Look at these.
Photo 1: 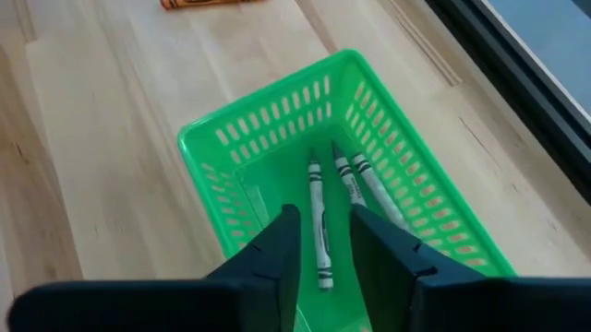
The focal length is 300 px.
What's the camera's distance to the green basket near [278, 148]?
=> About 21.0 cm.
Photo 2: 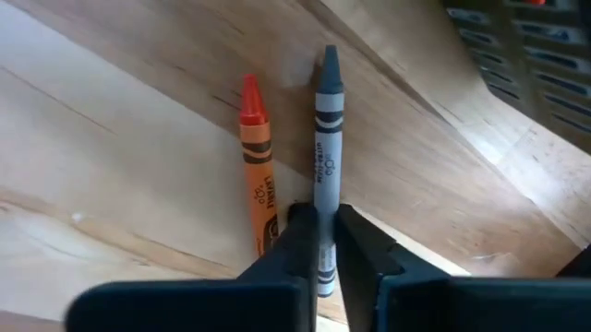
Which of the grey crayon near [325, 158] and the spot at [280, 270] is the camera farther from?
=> The grey crayon near [325, 158].
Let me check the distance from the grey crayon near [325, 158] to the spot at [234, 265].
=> About 5.1 cm.
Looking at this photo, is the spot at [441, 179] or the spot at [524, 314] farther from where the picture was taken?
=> The spot at [441, 179].
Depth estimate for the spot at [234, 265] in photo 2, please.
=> About 10.5 cm.
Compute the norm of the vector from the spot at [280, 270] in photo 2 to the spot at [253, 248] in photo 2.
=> About 4.6 cm.
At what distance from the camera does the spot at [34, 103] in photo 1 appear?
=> About 23.4 cm.
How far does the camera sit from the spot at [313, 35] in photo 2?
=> About 8.0 cm.
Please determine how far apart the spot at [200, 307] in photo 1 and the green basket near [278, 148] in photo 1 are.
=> About 17.7 cm.
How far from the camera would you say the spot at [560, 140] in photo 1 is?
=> About 19.8 cm.
